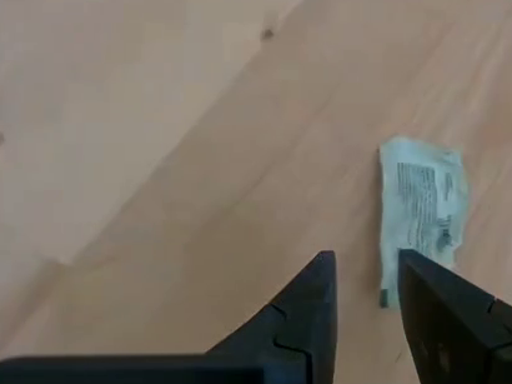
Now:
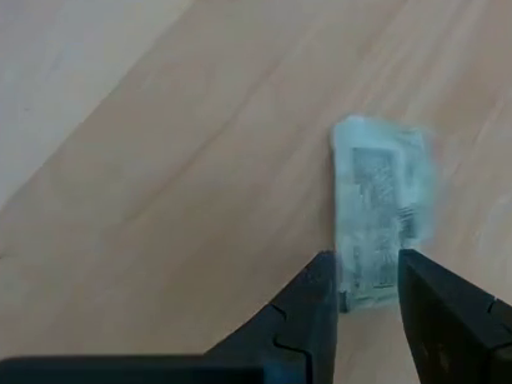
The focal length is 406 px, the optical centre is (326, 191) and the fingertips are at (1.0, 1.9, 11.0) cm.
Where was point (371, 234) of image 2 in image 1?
[412, 241]
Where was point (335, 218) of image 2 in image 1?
[382, 227]
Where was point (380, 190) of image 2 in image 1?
[420, 202]
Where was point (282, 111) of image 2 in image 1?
[338, 135]
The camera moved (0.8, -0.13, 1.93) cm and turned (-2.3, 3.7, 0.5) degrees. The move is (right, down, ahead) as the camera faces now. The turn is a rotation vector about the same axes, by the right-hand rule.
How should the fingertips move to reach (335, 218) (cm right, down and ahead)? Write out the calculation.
In image 1: (382, 227)
Lens distortion: small
Corrected for the turn = (382, 227) rotated by (2.3, -3.7, -0.5) degrees = (356, 210)
Parallax in x = 356 - 335 = 21 px
Pixels from centre = 356 - 326 = 30 px
Depth = (focal length * move right - pixels from centre * move ahead) / parallax = (406 * 0.8 - 30 * 1.93) / 21 = (324.8 - 57.9) / 21 = 266.9 / 21 = 12.7 cm
Right of the camera = (x - centre x) * depth / focal length = (335 - 326) * 12.7 / 406 = 0.3 cm
Down from the camera = (y - centre y) * depth / focal length = (218 - 191) * 12.7 / 406 = 0.8 cm
From the fingertips = (right, down, depth) - fingertips = (0.3, 0.8, 12.7) - (1.0, 1.9, 11.0) = (-0.7, -1.1, 1.7) cm
Would the fingertips close on that exact spot? no
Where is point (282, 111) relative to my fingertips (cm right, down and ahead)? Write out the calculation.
In image 1: (338, 135)
Lens distortion: small
Corrected for the turn = (338, 135) rotated by (2.3, -3.7, -0.5) degrees = (311, 118)
Parallax in x = 311 - 282 = 29 px
Pixels from centre = 311 - 326 = -15 px
Depth = (focal length * move right - pixels from centre * move ahead) / parallax = (406 * 0.8 - (-15) * 1.93) / 29 = (324.8 - (-28.95)) / 29 = 353.75 / 29 = 12.2 cm
Right of the camera = (x - centre x) * depth / focal length = (282 - 326) * 12.2 / 406 = -1.3 cm
Down from the camera = (y - centre y) * depth / focal length = (111 - 191) * 12.2 / 406 = -2.4 cm
From the fingertips = (right, down, depth) - fingertips = (-1.3, -2.4, 12.2) - (1.0, 1.9, 11.0) = (-2.3, -4.3, 1.2) cm
Would the fingertips close on that exact spot? no
